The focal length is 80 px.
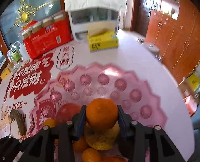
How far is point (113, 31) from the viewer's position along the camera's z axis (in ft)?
1.07

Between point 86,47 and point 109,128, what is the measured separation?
0.37 meters

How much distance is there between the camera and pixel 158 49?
3.228 feet

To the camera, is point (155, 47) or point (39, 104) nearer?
point (39, 104)

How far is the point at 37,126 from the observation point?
161 millimetres

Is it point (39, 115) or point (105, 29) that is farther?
point (105, 29)

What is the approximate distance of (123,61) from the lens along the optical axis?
30.3 centimetres

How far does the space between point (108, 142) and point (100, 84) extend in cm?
13.3

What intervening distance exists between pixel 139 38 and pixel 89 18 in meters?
2.51

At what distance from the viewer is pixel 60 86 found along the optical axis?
0.18 metres

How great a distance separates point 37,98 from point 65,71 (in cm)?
9.2

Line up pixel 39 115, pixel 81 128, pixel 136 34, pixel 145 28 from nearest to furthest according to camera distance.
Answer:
pixel 81 128 → pixel 39 115 → pixel 145 28 → pixel 136 34

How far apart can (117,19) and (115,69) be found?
0.35 meters

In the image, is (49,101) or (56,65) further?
(56,65)

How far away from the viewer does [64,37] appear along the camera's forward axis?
0.40m

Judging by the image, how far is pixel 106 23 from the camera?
30.4cm

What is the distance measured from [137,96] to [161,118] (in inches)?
2.79

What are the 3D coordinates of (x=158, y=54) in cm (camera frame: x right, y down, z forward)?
(89.7, -43.7, 99.1)

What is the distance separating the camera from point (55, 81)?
0.17 m

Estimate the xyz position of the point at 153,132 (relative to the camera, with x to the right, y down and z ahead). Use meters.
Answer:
(0.054, 0.051, 0.058)

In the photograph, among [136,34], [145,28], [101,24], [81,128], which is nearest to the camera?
[81,128]

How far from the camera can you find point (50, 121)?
0.12 m

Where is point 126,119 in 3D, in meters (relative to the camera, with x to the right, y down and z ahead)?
(0.030, 0.043, 0.082)
